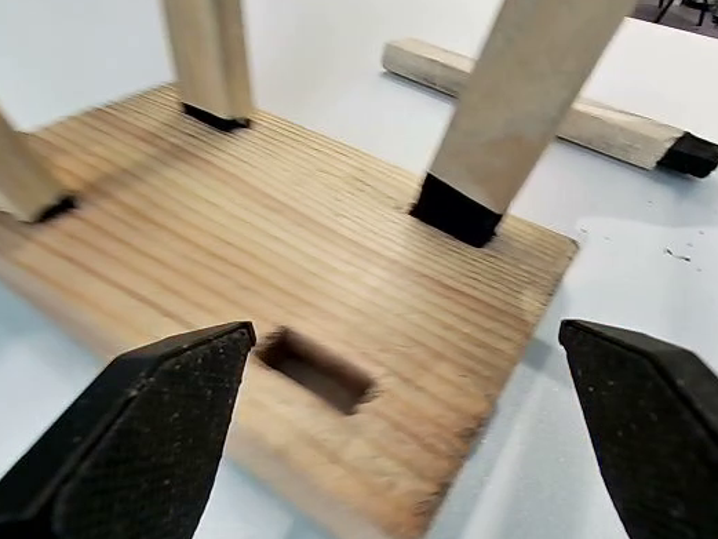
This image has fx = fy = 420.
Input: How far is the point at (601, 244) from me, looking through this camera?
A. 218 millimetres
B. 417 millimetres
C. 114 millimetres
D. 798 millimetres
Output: A.
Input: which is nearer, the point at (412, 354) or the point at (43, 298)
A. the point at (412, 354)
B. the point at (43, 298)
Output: A.
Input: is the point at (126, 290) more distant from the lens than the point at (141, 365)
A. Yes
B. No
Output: A.
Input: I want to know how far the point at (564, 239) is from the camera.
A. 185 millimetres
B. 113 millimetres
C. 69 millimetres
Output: A.
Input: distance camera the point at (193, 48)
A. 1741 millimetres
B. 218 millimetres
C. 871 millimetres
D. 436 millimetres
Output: B.
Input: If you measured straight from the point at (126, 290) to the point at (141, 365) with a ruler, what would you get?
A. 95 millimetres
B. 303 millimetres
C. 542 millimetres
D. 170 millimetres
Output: A.
